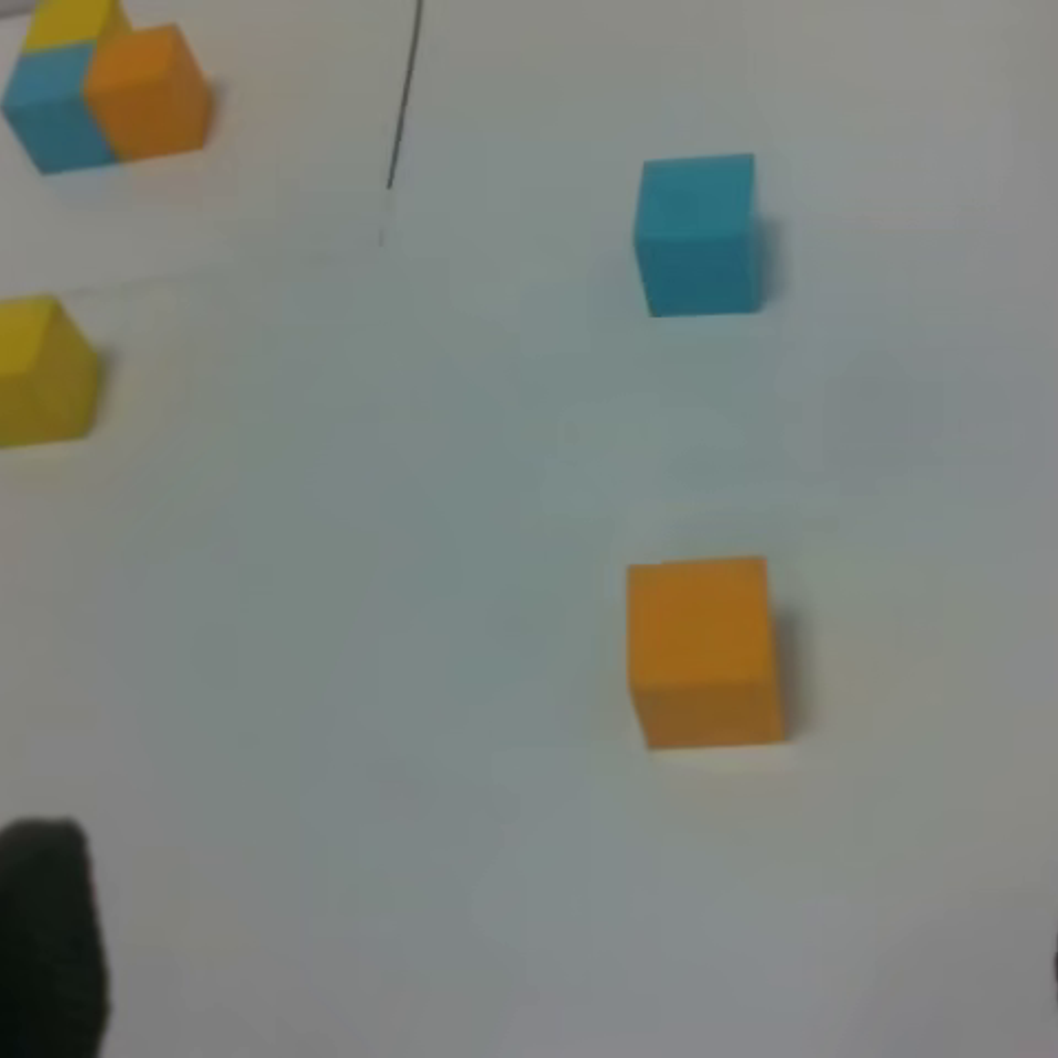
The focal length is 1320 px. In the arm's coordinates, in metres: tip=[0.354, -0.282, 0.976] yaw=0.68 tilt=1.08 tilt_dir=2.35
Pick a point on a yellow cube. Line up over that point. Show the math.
Yellow cube: at (18, 373)
Going straight down, the gripper lands: below the image
Gap right in the image: about -0.223 m
Gap up in the image: about 0.301 m
Image right, in the arm's axes = (cos(yaw), sin(yaw)) = (cos(0.68), sin(0.68)) = (0.778, 0.629)
Image up, in the arm's axes = (-sin(yaw), cos(yaw)) = (-0.629, 0.778)
Move = gap right * image right + gap up * image up = -0.223 * (0.778, 0.629) + 0.301 * (-0.629, 0.778) = (-0.363, 0.094) m
Target = tip + move = (0.354, -0.282) + (-0.363, 0.094) = (-0.009, -0.188) m
Length of the move = sqrt((-0.363)^2 + 0.094^2) = 0.375 m
Already lined up (within 0.02 m)? 0.375 >= 0.02, so no
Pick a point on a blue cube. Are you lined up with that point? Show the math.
Blue cube: at (699, 241)
Going straight down, the gripper lands: below the image
Gap right in the image: about 0.025 m
Gap up in the image: about 0.313 m
Image right, in the arm's axes = (cos(yaw), sin(yaw)) = (cos(0.68), sin(0.68)) = (0.778, 0.629)
Image up, in the arm's axes = (-sin(yaw), cos(yaw)) = (-0.629, 0.778)
Move = gap right * image right + gap up * image up = 0.025 * (0.778, 0.629) + 0.313 * (-0.629, 0.778) = (-0.177, 0.259) m
Target = tip + move = (0.354, -0.282) + (-0.177, 0.259) = (0.177, -0.023) m
Length of the move = sqrt((-0.177)^2 + 0.259^2) = 0.314 m
Lined up (within 0.02 m)? 0.314 >= 0.02, so no
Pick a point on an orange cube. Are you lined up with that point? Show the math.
Orange cube: at (704, 682)
Going straight down, the gripper lands: below the image
Gap right in the image: about 0.010 m
Gap up in the image: about 0.141 m
Image right, in the arm's axes = (cos(yaw), sin(yaw)) = (cos(0.68), sin(0.68)) = (0.778, 0.629)
Image up, in the arm's axes = (-sin(yaw), cos(yaw)) = (-0.629, 0.778)
Move = gap right * image right + gap up * image up = 0.010 * (0.778, 0.629) + 0.141 * (-0.629, 0.778) = (-0.081, 0.116) m
Target = tip + move = (0.354, -0.282) + (-0.081, 0.116) = (0.273, -0.166) m
Length of the move = sqrt((-0.081)^2 + 0.116^2) = 0.141 m
Lined up (within 0.02 m)? 0.141 >= 0.02, so no
